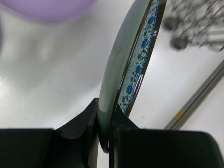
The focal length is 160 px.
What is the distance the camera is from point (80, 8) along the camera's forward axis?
26.7 cm

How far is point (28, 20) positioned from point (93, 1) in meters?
0.11

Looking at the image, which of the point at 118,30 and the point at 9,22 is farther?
the point at 118,30

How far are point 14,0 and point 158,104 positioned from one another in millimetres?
363

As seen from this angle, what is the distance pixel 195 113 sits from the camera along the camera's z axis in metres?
0.48

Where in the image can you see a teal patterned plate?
(132, 59)

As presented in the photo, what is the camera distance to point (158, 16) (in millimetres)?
157

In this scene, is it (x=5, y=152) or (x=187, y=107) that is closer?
(x=5, y=152)

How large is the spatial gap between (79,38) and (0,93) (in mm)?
160

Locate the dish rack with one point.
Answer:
(209,13)

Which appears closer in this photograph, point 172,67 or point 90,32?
point 90,32

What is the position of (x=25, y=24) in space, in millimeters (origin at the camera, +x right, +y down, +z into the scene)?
(-137, -94, 253)

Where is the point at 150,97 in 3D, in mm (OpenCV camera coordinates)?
(94, 33, 398)

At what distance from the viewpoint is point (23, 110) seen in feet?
0.90

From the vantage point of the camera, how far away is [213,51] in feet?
1.56

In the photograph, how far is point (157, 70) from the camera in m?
0.39

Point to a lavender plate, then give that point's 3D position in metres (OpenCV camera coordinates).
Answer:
(41, 1), at (-0.109, -0.127, 0.247)

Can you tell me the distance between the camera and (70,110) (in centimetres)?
31.3

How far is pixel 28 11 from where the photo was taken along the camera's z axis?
0.24 m

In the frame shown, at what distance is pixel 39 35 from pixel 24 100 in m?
0.11
